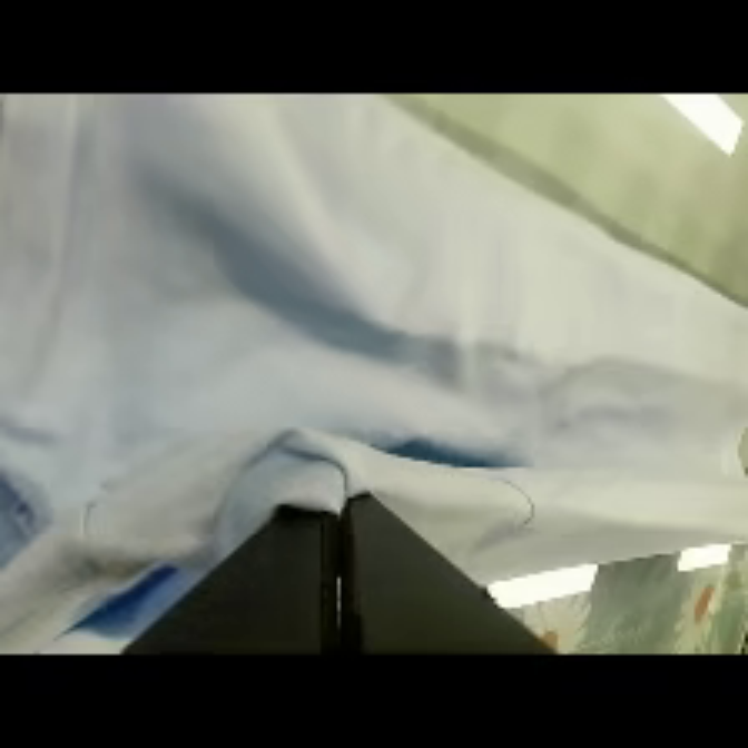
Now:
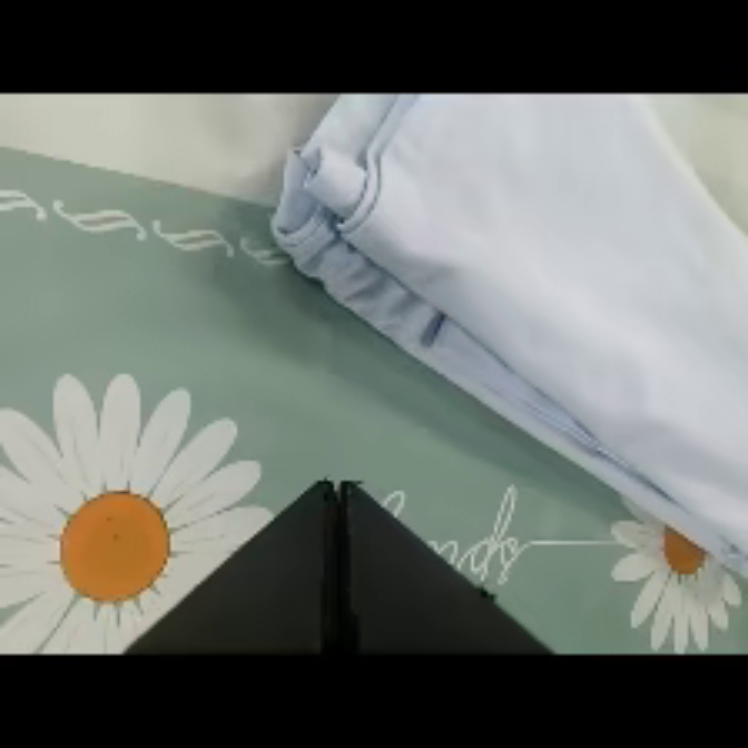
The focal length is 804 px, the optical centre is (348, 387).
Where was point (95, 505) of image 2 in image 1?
out of view
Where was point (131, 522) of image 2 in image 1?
out of view
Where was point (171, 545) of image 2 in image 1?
out of view
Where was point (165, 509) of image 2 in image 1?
out of view
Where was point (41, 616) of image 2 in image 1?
out of view
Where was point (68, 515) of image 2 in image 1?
out of view
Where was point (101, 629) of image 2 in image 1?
out of view
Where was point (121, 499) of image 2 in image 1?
out of view
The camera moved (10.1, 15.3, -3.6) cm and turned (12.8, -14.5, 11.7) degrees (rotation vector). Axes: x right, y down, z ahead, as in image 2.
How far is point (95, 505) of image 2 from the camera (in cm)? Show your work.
Same point in image 1: out of view, so can't triangulate
Estimated depth ~ 27.6 cm
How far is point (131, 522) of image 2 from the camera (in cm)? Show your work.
Same point in image 1: out of view, so can't triangulate
Estimated depth ~ 28.2 cm
